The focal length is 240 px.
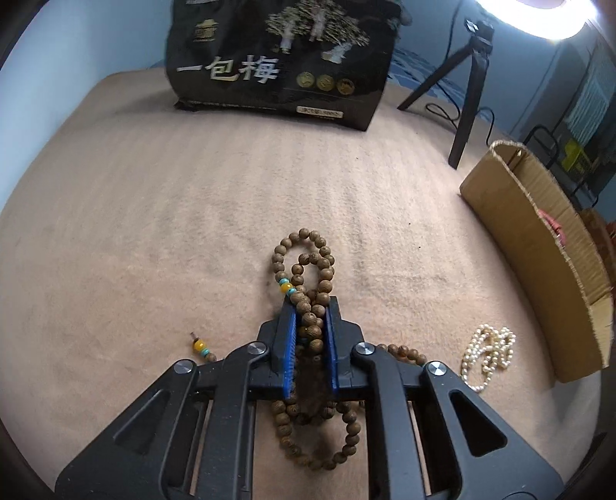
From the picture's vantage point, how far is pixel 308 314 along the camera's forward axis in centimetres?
10.4

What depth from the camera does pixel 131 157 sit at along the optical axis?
0.537 ft

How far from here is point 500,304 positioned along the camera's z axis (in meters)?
0.141

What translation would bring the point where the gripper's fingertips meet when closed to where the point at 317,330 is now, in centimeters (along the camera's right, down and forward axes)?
(0.4, 0.4, -3.1)

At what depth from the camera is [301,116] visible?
0.739 ft

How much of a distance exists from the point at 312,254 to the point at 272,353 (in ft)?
0.233

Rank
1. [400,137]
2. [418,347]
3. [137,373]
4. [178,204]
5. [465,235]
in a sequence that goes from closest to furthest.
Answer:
1. [137,373]
2. [418,347]
3. [178,204]
4. [465,235]
5. [400,137]

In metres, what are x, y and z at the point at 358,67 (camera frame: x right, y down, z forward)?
(0.046, -0.166, 0.176)

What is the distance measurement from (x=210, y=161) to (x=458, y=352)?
0.228 meters

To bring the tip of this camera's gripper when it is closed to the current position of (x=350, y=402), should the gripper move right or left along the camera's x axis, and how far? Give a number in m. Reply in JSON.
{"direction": "right", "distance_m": 0.020}

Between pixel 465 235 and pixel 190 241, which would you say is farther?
pixel 465 235

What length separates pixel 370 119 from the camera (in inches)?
8.68

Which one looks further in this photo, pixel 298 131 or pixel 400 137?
pixel 400 137

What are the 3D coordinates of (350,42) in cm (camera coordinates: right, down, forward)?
(3.8, -18.7, 15.9)

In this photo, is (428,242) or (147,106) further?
(147,106)

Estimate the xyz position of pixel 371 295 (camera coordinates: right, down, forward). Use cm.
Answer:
(3.6, 3.1, 13.2)

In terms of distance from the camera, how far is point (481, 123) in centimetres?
37.7

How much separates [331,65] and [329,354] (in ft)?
0.759

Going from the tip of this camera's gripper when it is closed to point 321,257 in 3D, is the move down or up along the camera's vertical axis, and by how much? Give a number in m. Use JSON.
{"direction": "up", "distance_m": 0.027}

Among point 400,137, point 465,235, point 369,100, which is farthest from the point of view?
point 400,137

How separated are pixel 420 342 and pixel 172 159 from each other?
0.744ft

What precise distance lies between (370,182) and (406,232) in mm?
51

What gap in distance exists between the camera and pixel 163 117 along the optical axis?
20.2 centimetres

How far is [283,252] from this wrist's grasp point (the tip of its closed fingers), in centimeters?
3.3

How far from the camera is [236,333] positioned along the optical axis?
0.361ft

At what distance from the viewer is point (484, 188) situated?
0.558 ft

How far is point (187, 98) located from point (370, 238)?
9.71 inches
